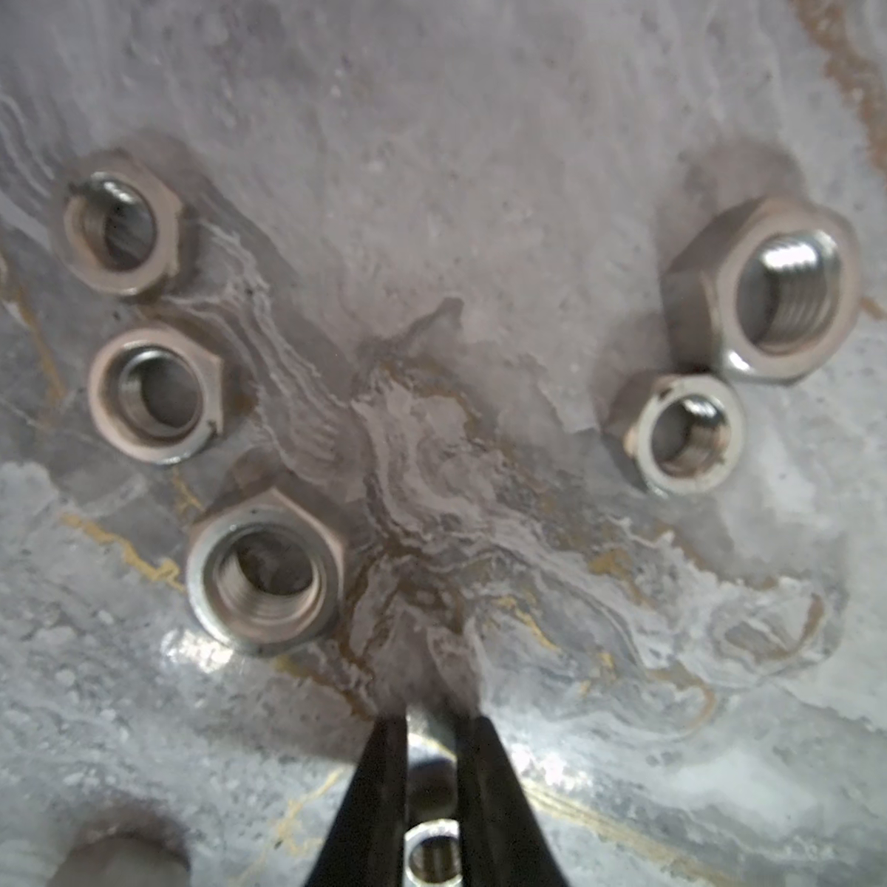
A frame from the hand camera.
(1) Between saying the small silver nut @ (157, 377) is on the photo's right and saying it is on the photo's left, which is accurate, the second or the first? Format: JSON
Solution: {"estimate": "the second"}
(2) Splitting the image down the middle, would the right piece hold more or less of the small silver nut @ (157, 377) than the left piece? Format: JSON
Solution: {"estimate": "less"}
